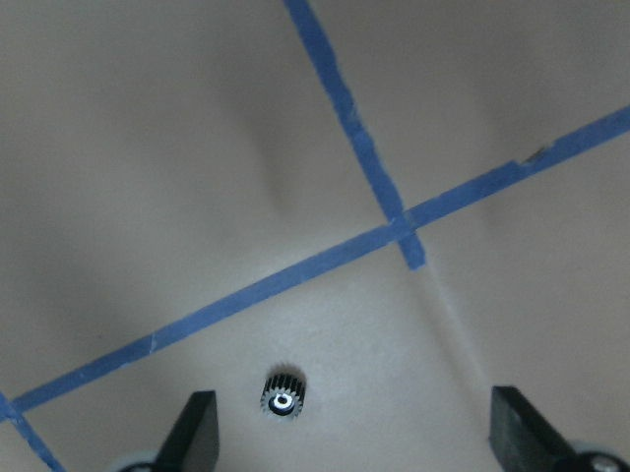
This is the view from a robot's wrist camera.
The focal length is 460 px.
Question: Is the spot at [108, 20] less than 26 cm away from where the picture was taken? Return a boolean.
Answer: true

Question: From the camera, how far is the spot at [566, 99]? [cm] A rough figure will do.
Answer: 19 cm

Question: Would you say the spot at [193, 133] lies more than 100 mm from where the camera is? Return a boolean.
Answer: true

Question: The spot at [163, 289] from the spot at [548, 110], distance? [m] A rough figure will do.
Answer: 0.19 m

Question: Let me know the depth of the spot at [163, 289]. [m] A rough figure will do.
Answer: 0.23 m

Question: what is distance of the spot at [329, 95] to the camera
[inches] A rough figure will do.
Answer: 8 in

